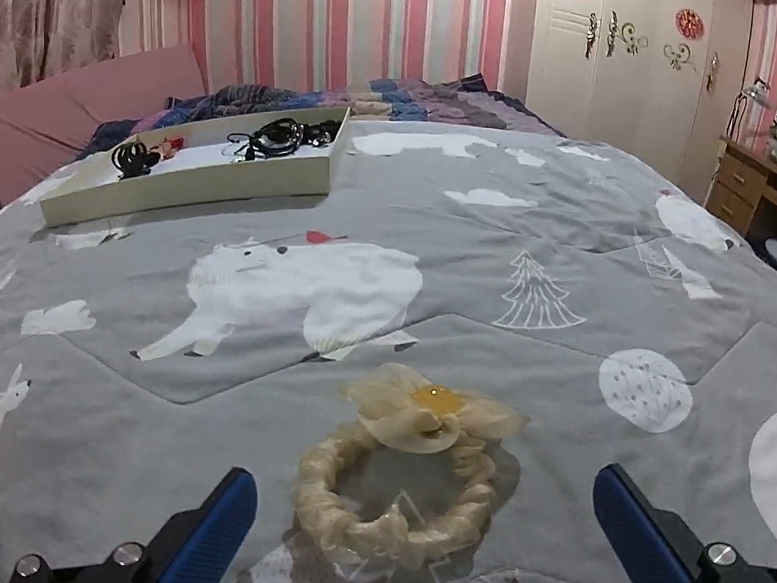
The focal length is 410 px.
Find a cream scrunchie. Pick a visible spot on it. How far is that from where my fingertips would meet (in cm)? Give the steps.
Where the fingertips would meet: at (425, 460), depth ~ 12.9 cm
Cream scrunchie: at (405, 413), depth ~ 12.9 cm
Forward = object depth - fingertip depth = 12.9 - 12.9 = 0.0 cm
Right of the fingertips ~ -0.6 cm
Down from the fingertips ~ -1.6 cm
Total distance = sqrt(forward**2 + right**2 + down**2) = sqrt(0.0**2 + (-0.6)**2 + (-1.6)**2) = 1.7 cm
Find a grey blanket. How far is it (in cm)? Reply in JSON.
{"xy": [152, 353], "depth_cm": 18.1}
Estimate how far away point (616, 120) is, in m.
2.08
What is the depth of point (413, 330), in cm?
20.6
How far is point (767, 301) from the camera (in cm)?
26.4
